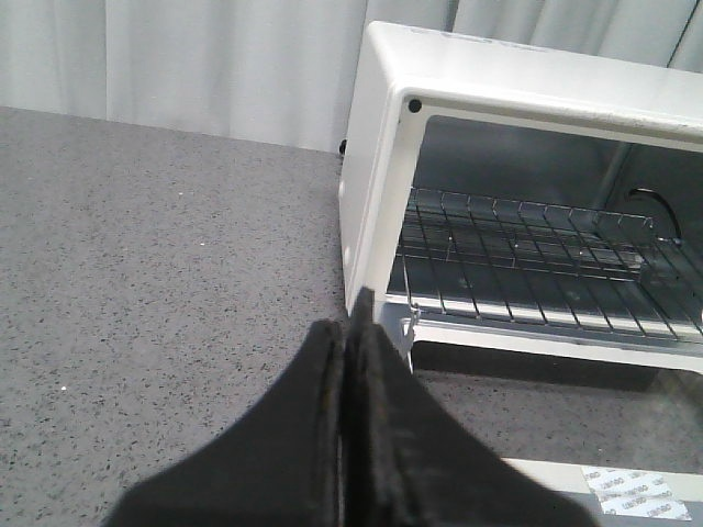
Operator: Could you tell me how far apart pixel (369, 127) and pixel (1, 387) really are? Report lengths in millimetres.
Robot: 287 millimetres
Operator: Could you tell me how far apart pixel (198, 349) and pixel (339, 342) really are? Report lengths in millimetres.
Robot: 297 millimetres
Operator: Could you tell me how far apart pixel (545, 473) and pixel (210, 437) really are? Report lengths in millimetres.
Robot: 193 millimetres
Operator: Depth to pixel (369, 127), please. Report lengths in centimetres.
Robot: 38.1 centimetres
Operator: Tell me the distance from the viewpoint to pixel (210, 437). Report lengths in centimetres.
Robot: 32.3 centimetres
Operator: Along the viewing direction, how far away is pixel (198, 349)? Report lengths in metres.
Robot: 0.383 metres
